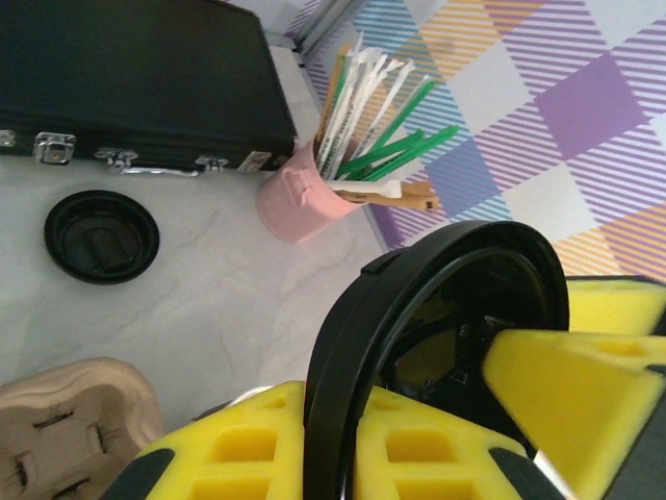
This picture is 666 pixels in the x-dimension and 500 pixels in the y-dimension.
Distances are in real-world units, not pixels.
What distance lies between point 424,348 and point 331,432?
5.9 cm

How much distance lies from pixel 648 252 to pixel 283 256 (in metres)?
0.42

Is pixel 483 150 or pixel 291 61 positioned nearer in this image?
pixel 483 150

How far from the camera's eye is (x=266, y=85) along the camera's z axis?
0.48 meters

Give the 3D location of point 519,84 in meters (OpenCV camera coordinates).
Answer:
(0.244, -0.210, 0.512)

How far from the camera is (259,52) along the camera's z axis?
49.3 centimetres

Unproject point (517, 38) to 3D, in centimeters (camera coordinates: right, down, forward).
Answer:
(23.6, -26.4, 50.1)

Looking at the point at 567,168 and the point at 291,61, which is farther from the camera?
the point at 291,61

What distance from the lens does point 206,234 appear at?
1.448 feet

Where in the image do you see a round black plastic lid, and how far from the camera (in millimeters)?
(458, 250), 83 millimeters

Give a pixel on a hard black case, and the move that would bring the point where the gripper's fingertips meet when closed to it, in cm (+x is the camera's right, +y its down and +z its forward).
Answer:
[135, 73], offset (-17.9, -20.1, 28.5)

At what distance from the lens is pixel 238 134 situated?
0.43m

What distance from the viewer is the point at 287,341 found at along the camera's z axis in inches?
18.00

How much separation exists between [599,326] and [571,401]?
66mm

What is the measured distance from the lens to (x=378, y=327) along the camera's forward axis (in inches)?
2.75

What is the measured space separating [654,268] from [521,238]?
1.613 ft

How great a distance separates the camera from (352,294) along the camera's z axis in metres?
0.09

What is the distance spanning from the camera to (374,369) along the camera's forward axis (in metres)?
0.07

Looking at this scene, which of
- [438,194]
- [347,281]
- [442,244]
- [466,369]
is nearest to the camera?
[442,244]
